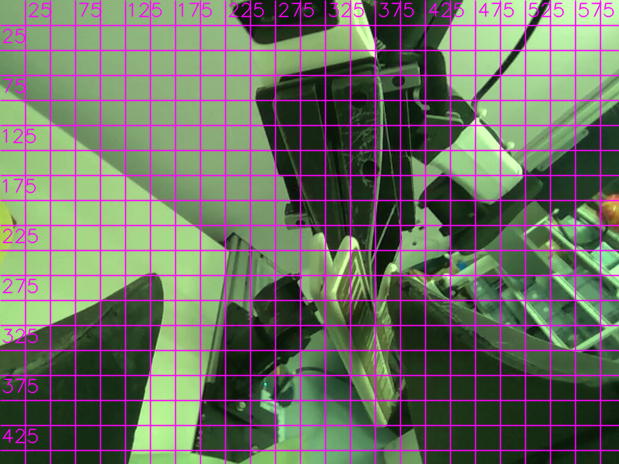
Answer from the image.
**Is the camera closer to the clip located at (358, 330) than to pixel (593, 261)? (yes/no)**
yes

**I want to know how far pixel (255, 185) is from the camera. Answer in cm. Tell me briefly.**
81.1 centimetres or so.

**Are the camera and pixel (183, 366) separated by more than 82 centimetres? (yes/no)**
no

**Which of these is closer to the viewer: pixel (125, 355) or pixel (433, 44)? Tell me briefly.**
Pixel (125, 355), it seems.

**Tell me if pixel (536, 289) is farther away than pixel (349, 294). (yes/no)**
yes

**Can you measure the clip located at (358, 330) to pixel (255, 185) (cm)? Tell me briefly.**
Somewhere around 70.5 centimetres.

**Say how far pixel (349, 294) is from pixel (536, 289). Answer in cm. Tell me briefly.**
It's about 444.9 centimetres.

